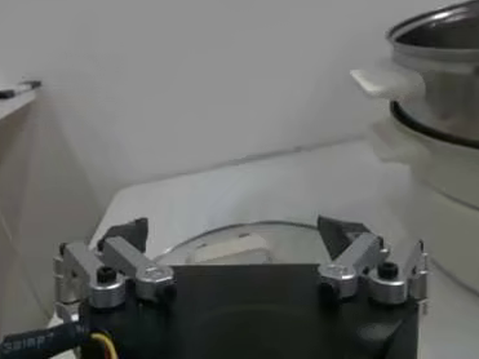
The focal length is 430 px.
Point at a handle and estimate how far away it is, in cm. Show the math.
Position in the image: (386, 80)
Endpoints: (355, 80), (422, 80)
Span in pixels = 422 - 355 = 67 px
Physical span: about 6.0 cm
Distance = focal length * physical span / span in pixels = 430 * 6.0 / 67 = 38.5 cm
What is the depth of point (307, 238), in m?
0.50
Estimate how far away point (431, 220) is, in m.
0.39
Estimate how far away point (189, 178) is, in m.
0.74
